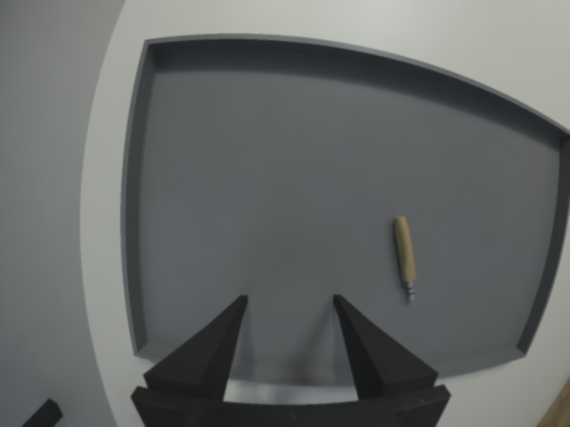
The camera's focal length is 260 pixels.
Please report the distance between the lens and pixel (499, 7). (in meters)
Roughly 0.112 m.
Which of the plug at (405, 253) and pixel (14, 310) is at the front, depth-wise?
That's the plug at (405, 253).
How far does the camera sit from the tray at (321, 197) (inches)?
Somewhere near 5.1 in.
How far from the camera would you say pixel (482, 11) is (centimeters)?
I'd say 11.4 cm.
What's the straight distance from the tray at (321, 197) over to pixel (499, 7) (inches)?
Straight line: 8.5 in.
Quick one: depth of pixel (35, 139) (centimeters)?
81.0 cm from the camera.
